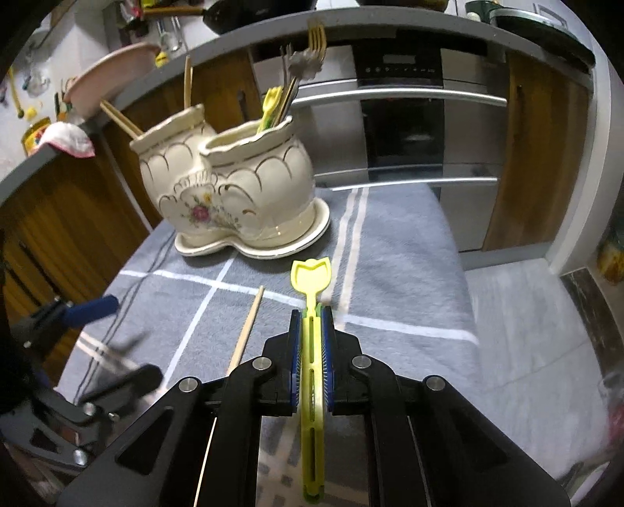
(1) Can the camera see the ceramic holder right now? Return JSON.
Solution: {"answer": true}
